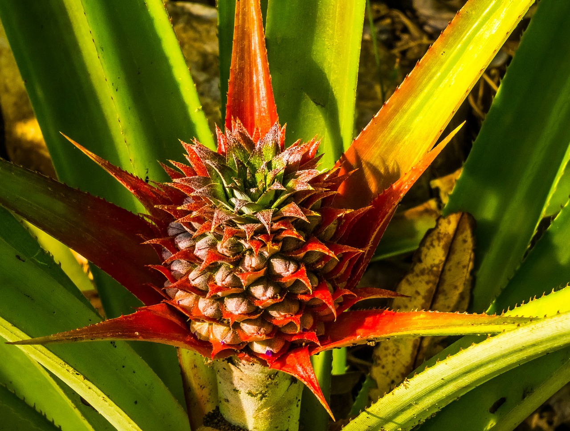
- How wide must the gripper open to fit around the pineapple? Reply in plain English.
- Around 8.1 centimeters, I'd say.
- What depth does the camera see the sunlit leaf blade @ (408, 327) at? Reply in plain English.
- I'd say 30.8 centimeters.
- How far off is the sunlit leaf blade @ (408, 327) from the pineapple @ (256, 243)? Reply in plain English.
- They're about 6.4 centimeters apart.
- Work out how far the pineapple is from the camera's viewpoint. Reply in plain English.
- The camera is 31.3 centimeters from the pineapple.
